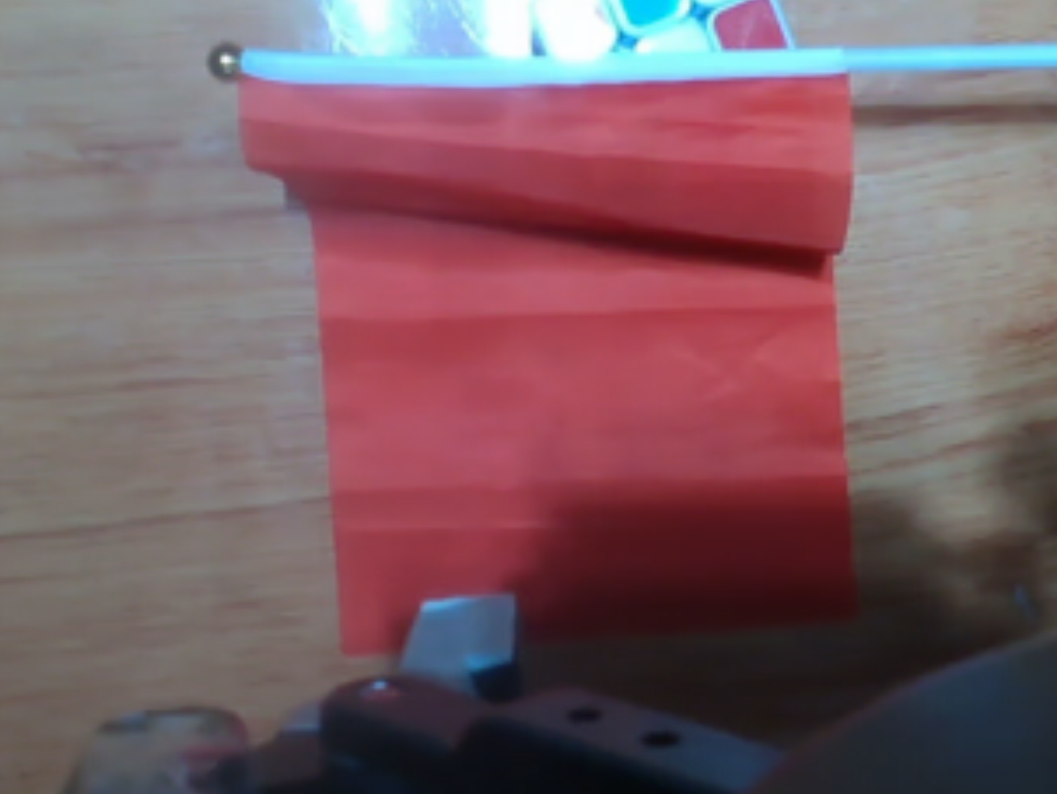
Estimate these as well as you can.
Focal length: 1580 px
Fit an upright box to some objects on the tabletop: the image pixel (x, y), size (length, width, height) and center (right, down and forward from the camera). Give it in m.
1. red flag: [579, 344], [0.147, 0.139, 0.066], [0.012, -0.005, 0.393] m

